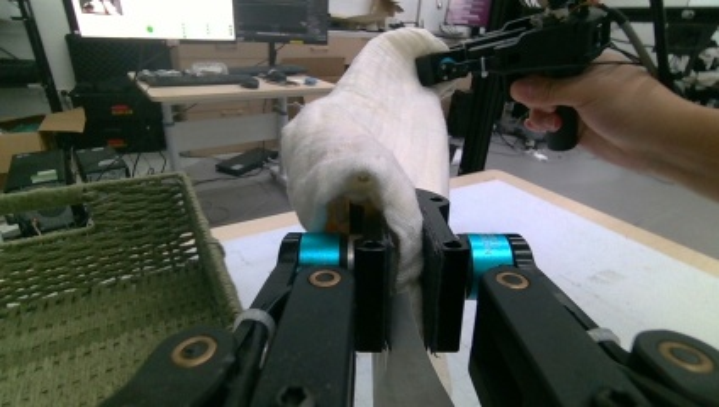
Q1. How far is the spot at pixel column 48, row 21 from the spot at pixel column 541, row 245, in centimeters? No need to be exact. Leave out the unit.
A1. 307

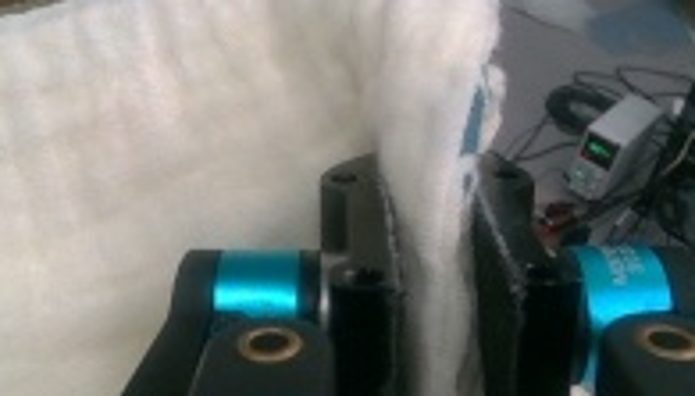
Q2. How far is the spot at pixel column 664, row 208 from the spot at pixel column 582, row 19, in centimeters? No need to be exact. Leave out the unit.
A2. 93

